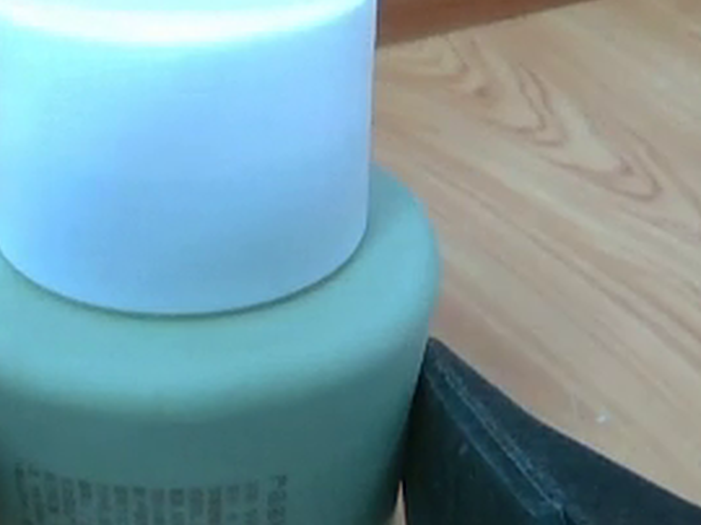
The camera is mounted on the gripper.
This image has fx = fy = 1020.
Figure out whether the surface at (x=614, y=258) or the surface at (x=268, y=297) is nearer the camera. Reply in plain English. The surface at (x=268, y=297) is closer.
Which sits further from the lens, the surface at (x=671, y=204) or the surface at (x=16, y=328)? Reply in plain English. The surface at (x=671, y=204) lies farther out.
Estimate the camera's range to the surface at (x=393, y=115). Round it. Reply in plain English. About 30cm from the camera.
